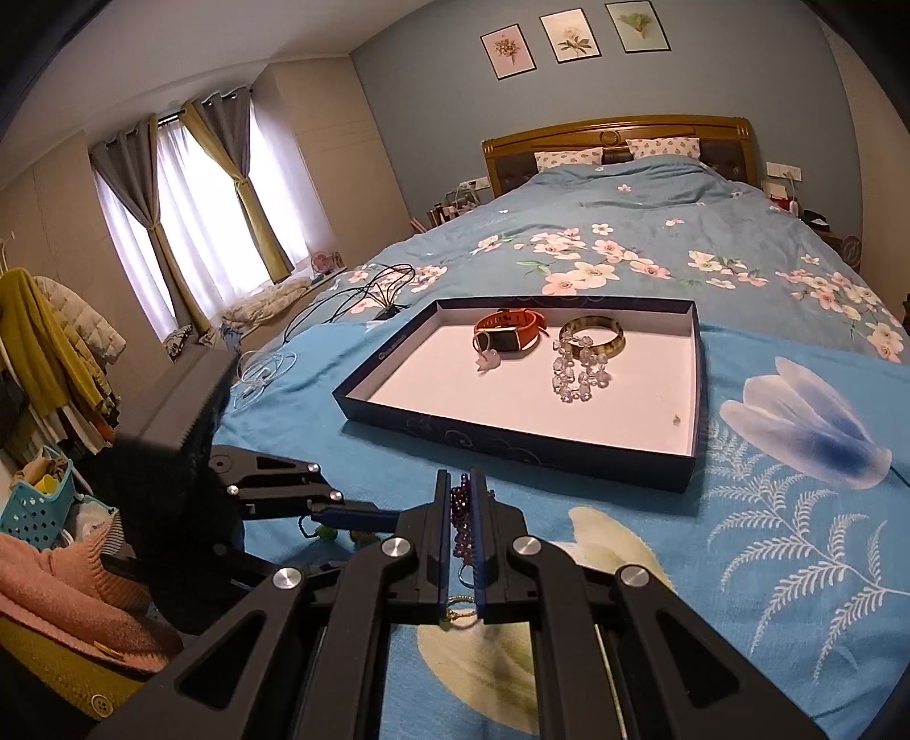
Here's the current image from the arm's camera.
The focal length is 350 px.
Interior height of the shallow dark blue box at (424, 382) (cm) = 2.8 centimetres
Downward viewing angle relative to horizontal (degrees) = 31°
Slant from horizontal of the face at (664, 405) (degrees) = 1°
